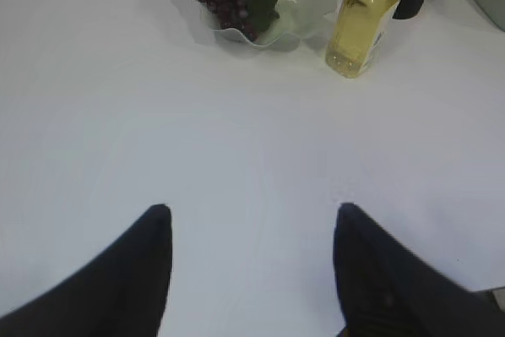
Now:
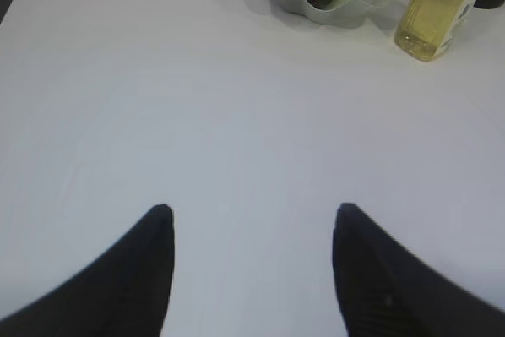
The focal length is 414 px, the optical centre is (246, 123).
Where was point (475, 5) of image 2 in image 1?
[393, 17]
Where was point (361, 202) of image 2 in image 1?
[304, 216]
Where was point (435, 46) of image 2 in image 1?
[359, 65]
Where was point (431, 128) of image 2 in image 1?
[358, 142]
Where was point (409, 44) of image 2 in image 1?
[336, 63]
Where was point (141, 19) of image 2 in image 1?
[96, 62]
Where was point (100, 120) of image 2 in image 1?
[72, 169]
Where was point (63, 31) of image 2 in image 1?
[24, 83]
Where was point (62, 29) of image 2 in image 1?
[22, 81]
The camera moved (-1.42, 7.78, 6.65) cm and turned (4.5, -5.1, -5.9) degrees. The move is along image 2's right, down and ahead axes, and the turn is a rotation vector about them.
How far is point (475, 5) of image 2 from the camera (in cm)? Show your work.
In image 1: (393, 17)
Lens distortion: small
Without the rotation = (393, 17) rotated by (-4.5, 5.1, 5.9) degrees = (442, 66)
Parallax in y = 66 − 5 = 61 px
Pixels from centre = 66 − 123 = -57 px
Depth = (focal length × move down − pixels from centre × move ahead) / parallax = (414 × 7.78 − (-57) × 6.65) / 61 = (3220.92 − (-379.05)) / 61 = 3599.97 / 61 = 59.0 cm
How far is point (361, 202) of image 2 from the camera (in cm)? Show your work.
In image 1: (304, 216)
Lens distortion: small
Without the rotation = (304, 216) rotated by (-4.5, 5.1, 5.9) degrees = (332, 260)
Parallax in y = 260 − 202 = 58 px
Pixels from centre = 260 − 123 = 137 px
Depth = (focal length × move down − pixels from centre × move ahead) / parallax = (414 × 7.78 − 137 × 6.65) / 58 = (3220.92 − 911.05) / 58 = 2309.87 / 58 = 39.8 cm
